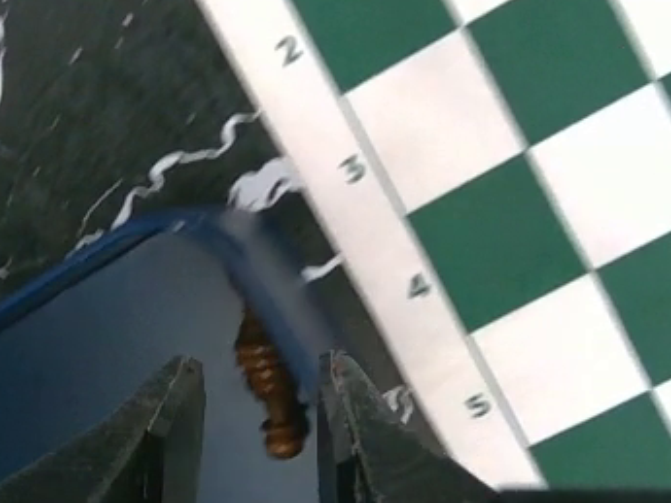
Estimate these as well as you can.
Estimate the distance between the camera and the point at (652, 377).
23.1 centimeters
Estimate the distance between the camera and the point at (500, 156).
23.0 centimeters
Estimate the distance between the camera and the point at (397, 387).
23.8 centimeters
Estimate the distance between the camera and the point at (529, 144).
22.8 centimeters
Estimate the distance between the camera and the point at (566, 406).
23.4 centimeters
